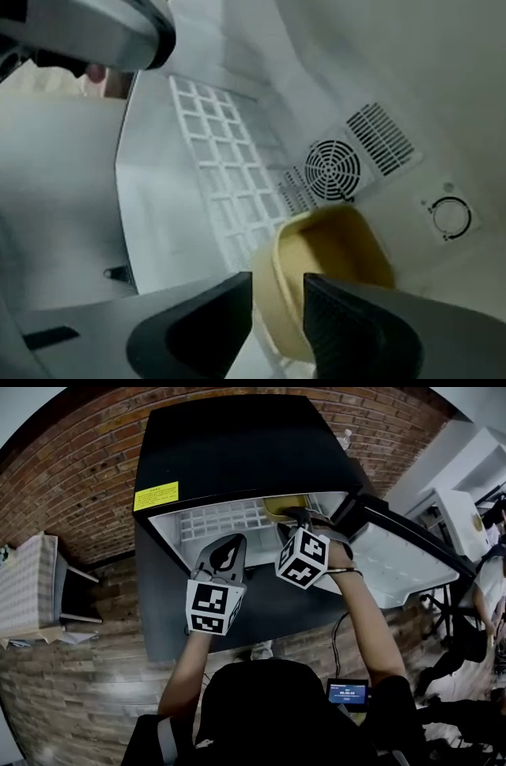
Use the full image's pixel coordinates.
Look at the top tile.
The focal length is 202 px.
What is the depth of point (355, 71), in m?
0.247
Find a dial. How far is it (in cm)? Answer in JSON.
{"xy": [450, 218], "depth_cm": 17.4}
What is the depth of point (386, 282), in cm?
20.4
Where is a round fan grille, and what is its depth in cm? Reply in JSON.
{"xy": [330, 164], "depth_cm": 26.2}
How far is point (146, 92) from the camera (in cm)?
23.9
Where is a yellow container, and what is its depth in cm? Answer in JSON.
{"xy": [336, 244], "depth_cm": 22.9}
